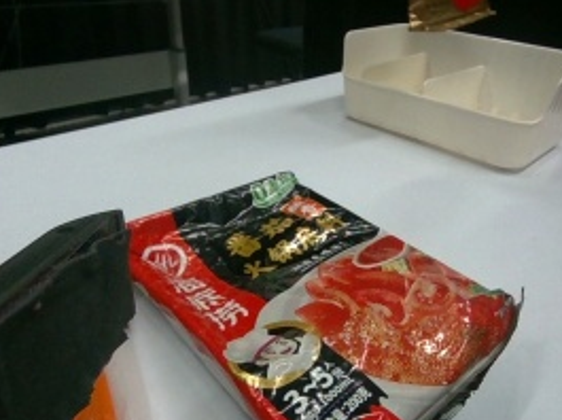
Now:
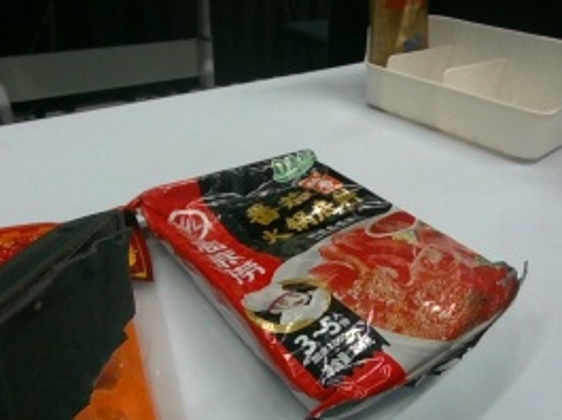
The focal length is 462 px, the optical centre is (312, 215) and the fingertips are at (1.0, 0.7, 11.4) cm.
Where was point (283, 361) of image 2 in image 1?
out of view
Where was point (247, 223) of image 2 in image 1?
[227, 256]
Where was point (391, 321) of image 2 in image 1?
[387, 368]
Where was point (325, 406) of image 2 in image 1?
out of view
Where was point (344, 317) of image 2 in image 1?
[336, 366]
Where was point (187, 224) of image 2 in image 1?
[162, 261]
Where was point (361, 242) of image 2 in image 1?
[349, 275]
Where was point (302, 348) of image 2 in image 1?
[292, 406]
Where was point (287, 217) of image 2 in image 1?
[269, 247]
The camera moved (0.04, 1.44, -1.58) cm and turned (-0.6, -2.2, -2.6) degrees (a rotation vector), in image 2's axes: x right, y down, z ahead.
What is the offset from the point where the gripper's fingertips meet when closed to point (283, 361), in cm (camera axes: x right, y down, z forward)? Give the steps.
In image 1: out of view, so can't triangulate
Depth ≈ 18.3 cm
Right of the camera = (x - centre x) × depth / focal length = (283 - 312) × 18.3 / 462 = -1.1 cm
Down from the camera = (y - centre y) × depth / focal length = (361 - 215) × 18.3 / 462 = 5.8 cm
Offset = (right, down, depth) - fingertips = (-1.1, 5.8, 18.3) - (1.0, 0.7, 11.4) = (-2.1, 5.1, 6.9) cm
If I closed now, would that point be between the fingertips? no
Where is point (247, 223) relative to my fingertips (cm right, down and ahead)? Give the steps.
In image 1: (227, 256)
Lens distortion: small
Without the rotation = (227, 256) rotated by (0.6, 2.2, 2.6) degrees = (244, 247)
Shift in y = 247 - 223 = 24 px
Pixels from centre = 247 - 215 = 32 px
Depth = (focal length × move down - pixels from centre × move ahead) / shift = (462 × 1.44 - 32 × (-1.58)) / 24 = (665.28 - (-50.56)) / 24 = 715.84 / 24 = 29.8 cm
Right of the camera = (x - centre x) × depth / focal length = (247 - 312) × 29.8 / 462 = -4.2 cm
Down from the camera = (y - centre y) × depth / focal length = (223 - 215) × 29.8 / 462 = 0.5 cm
Offset = (right, down, depth) - fingertips = (-4.2, 0.5, 29.8) - (1.0, 0.7, 11.4) = (-5.2, -0.2, 18.4) cm
If I closed now, would that point be between the fingertips? no
